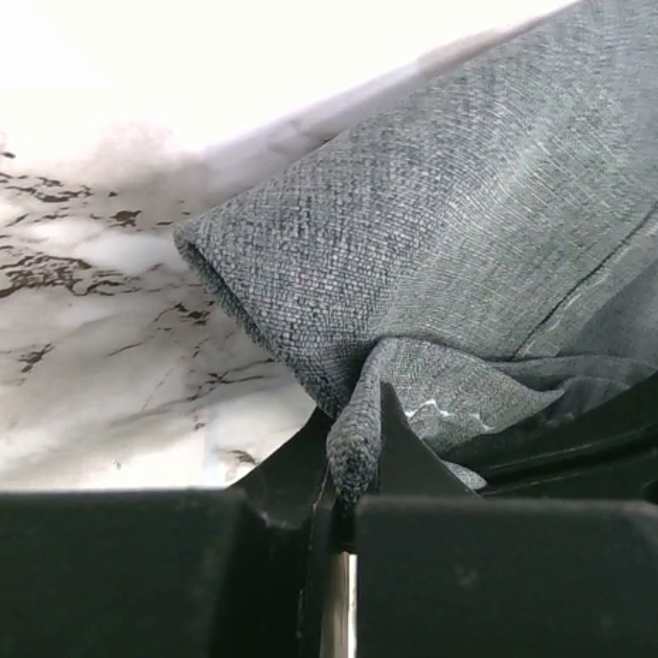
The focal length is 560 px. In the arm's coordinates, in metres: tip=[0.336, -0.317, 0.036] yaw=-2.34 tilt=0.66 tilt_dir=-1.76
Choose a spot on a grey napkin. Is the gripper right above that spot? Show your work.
Grey napkin: at (515, 241)
Spot straight below the gripper: (335, 365)
Error right in the picture ≈ 0.056 m
Error up in the picture ≈ 0.030 m
Picture right, in the arm's axes = (cos(yaw), sin(yaw)) = (cos(-2.34), sin(-2.34)) = (-0.696, -0.718)
Picture up, in the arm's axes = (-sin(yaw), cos(yaw)) = (0.718, -0.696)
Move = error right · picture right + error up · picture up = 0.056 · (-0.696, -0.718) + 0.030 · (0.718, -0.696) = (-0.017, -0.061) m
Goal = tip + move = (0.336, -0.317) + (-0.017, -0.061) = (0.319, -0.378) m
Length of the move = √((-0.017)² + (-0.061)²) = 0.063 m
Lined up (within 0.02 m)? 0.063 ≥ 0.02, so no
